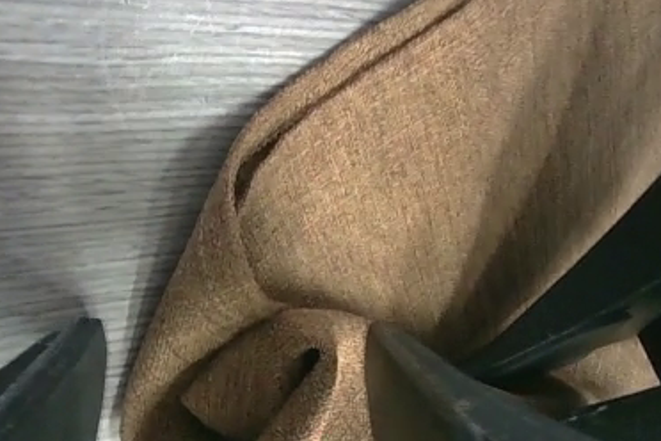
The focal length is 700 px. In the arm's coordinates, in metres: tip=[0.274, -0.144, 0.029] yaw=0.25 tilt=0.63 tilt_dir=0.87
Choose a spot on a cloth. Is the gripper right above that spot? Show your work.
Cloth: pixel (430, 175)
Spot straight below the gripper: (210, 311)
Offset right in the image ≈ 0.071 m
Offset up in the image ≈ 0.015 m
Image right, in the arm's axes = (cos(yaw), sin(yaw)) = (cos(0.25), sin(0.25)) = (0.969, 0.247)
Image up, in the arm's axes = (-sin(yaw), cos(yaw)) = (-0.247, 0.969)
Move = offset right * image right + offset up * image up = 0.071 * (0.969, 0.247) + 0.015 * (-0.247, 0.969) = (0.065, 0.032) m
Target = tip + move = (0.274, -0.144) + (0.065, 0.032) = (0.339, -0.112) m
Distance to move = sqrt(0.065^2 + 0.032^2) = 0.072 m
Lined up (within 0.02 m)? 0.072 >= 0.02, so no
